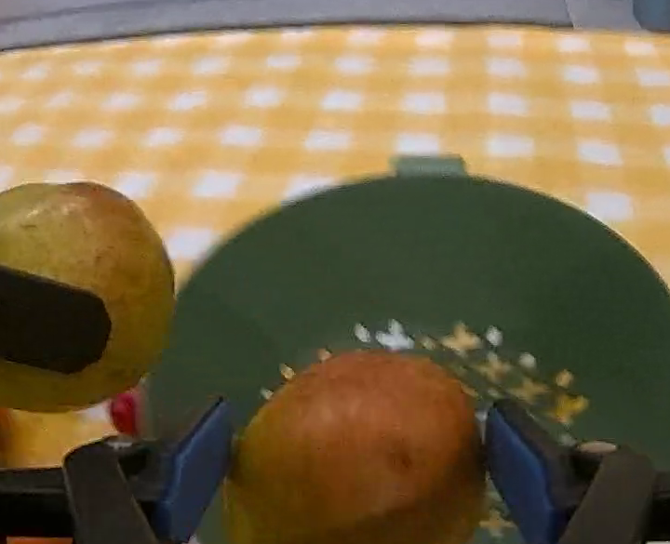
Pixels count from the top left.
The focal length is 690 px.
- the spot at (78,295) camera distance: 13.7 cm
- depth at the spot at (183,50): 61.0 cm
- spatial distance the spot at (435,480) to the spot at (183,50): 56.6 cm
- farther from lens, the spot at (389,401) or the spot at (379,14): the spot at (379,14)
- depth of the spot at (435,480): 12.3 cm
- depth reading for the spot at (536,341): 31.2 cm
- lens-to-spot at (192,218) distance: 43.2 cm
